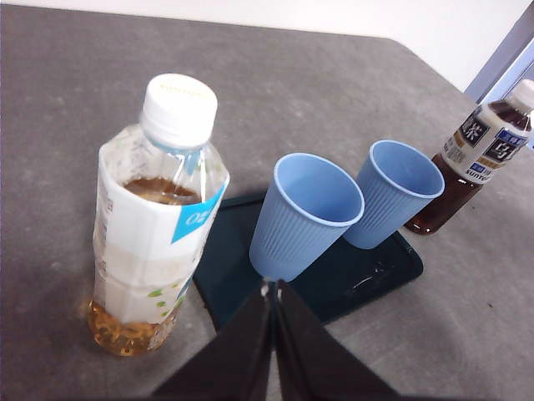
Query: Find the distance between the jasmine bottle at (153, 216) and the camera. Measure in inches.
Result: Around 6.8in.
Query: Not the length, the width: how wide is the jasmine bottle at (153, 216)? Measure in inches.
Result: Around 2.4in.
